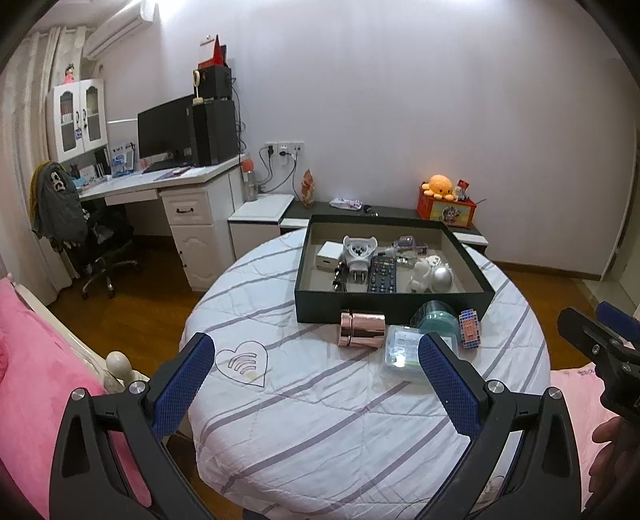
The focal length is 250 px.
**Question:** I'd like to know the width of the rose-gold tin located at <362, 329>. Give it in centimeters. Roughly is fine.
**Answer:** Around 5 centimeters.

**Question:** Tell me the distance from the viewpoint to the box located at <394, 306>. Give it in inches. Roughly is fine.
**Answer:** Around 12 inches.

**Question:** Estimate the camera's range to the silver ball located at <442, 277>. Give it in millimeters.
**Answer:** Around 335 millimeters.

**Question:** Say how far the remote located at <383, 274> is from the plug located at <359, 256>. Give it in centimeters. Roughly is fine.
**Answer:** Around 5 centimeters.

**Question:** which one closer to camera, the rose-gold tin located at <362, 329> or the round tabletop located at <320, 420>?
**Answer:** The round tabletop.

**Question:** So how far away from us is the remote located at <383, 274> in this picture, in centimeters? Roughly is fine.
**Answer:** Around 38 centimeters.

